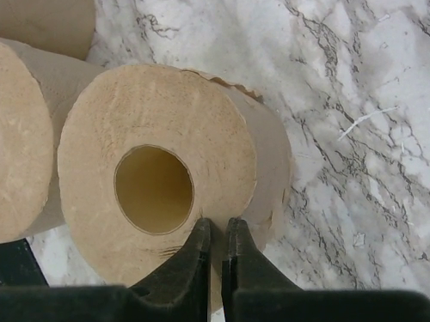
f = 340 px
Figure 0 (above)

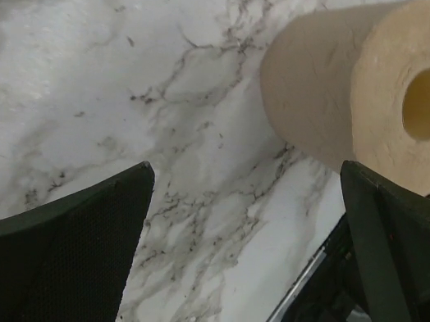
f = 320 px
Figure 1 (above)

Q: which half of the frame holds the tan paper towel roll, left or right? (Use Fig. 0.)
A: left
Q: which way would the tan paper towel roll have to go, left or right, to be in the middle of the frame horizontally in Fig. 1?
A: left
